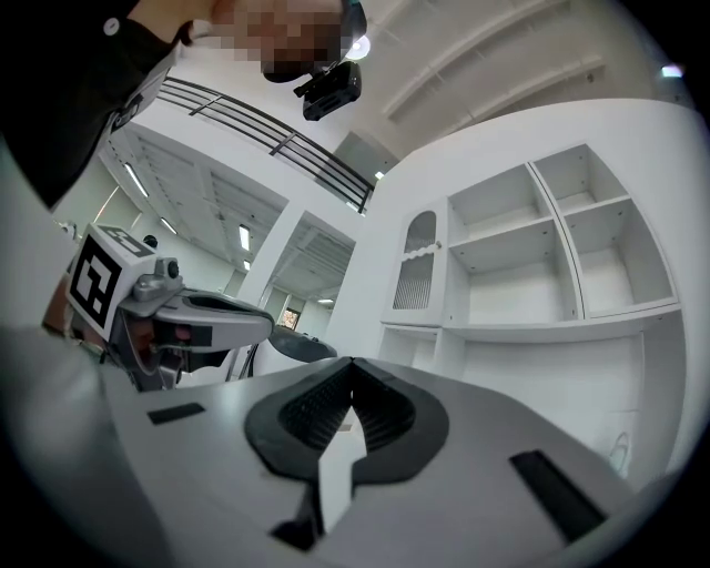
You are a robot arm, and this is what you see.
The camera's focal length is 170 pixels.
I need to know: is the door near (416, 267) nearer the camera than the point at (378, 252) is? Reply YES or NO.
YES

